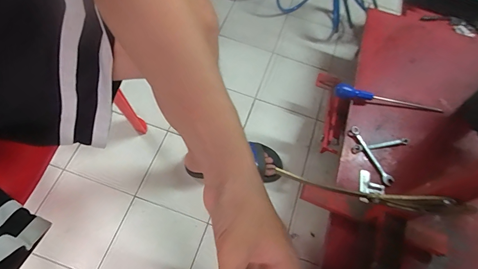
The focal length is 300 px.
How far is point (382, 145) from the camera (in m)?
0.692
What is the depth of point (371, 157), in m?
0.672
